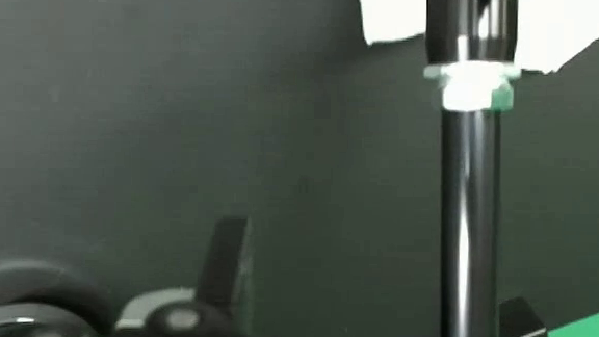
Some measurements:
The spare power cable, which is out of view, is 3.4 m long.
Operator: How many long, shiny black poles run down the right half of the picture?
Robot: There is one long, shiny black pole.
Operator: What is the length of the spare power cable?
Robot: The spare power cable is 3.4 m long.
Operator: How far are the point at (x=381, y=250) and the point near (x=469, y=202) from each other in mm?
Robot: 209
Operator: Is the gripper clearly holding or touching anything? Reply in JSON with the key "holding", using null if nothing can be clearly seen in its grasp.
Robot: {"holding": null}
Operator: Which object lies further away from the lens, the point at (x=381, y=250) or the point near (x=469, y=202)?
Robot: point at (x=381, y=250)
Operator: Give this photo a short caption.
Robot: Shiny black pole against a dark surface
